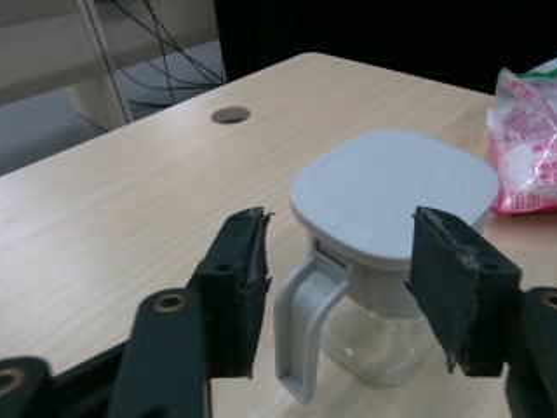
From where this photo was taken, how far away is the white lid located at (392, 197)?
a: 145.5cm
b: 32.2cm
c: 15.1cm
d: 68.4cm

c: 15.1cm

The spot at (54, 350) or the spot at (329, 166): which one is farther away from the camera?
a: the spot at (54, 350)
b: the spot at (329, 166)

a: the spot at (54, 350)

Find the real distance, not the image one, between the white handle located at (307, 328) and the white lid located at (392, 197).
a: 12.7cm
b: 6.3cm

b: 6.3cm

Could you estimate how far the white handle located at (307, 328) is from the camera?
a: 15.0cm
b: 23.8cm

a: 15.0cm

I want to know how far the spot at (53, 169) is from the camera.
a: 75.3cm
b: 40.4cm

b: 40.4cm

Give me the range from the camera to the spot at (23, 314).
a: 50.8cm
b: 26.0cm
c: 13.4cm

b: 26.0cm

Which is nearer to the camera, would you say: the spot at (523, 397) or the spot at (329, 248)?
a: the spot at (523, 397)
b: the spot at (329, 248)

a: the spot at (523, 397)

